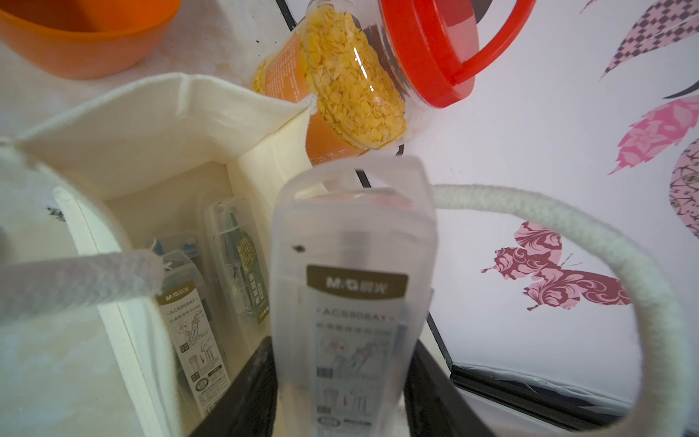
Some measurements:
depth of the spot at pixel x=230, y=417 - 2.4 inches
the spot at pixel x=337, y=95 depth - 7.5 inches
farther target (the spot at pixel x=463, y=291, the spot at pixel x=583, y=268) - the spot at pixel x=463, y=291
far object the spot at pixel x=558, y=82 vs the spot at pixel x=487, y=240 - the spot at pixel x=487, y=240
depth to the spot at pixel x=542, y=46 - 9.7 inches
